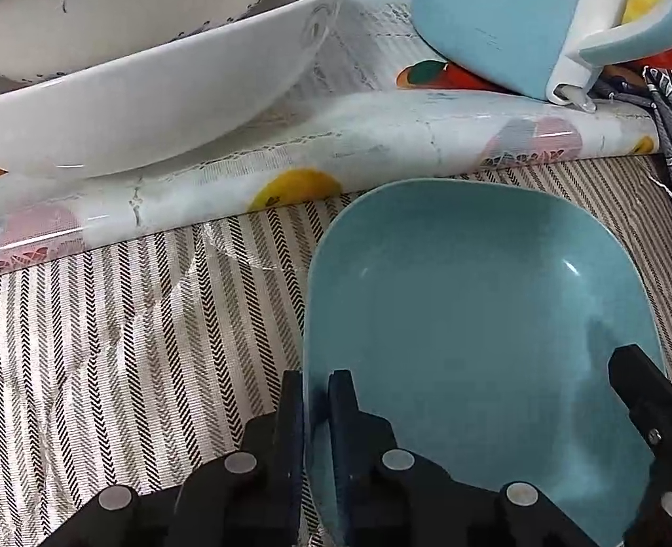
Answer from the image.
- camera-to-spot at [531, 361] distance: 146 mm
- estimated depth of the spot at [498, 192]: 150 mm
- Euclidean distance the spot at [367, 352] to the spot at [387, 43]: 206 mm
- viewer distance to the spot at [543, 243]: 159 mm
